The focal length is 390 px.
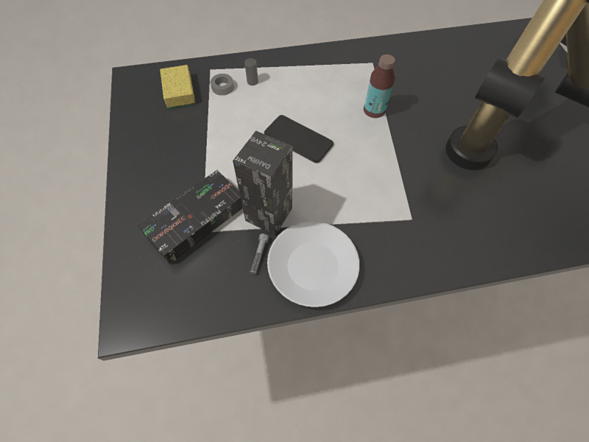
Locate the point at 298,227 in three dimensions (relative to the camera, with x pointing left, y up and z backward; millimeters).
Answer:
(-8, -13, -729)

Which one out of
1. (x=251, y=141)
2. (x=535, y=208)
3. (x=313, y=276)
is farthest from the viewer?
(x=535, y=208)

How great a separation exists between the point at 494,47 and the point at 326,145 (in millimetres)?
575

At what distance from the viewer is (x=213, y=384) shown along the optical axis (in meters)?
1.291

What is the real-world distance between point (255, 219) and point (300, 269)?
127mm

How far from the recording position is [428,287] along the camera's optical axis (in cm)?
69.7

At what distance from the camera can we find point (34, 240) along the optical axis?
1.543 m

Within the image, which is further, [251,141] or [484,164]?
[484,164]

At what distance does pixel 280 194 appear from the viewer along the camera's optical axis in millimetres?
658

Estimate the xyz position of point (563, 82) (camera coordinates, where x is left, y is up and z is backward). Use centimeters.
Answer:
(-55.9, 28.7, -79.9)

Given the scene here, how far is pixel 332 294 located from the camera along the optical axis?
2.209 ft

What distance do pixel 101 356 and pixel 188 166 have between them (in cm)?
40.0

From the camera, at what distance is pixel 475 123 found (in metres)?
0.757

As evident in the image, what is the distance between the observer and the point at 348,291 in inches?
26.25

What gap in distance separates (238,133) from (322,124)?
0.634 ft

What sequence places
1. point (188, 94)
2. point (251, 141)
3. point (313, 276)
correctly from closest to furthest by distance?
point (251, 141), point (313, 276), point (188, 94)

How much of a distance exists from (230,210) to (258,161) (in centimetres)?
18.0

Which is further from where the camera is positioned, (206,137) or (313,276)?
(206,137)

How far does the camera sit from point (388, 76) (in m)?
0.796

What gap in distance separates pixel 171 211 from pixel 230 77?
392 millimetres

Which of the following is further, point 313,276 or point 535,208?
point 535,208

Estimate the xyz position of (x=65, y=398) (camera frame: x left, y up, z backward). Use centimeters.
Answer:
(75.2, -58.5, -126.6)

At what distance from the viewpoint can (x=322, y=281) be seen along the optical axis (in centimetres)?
69.6
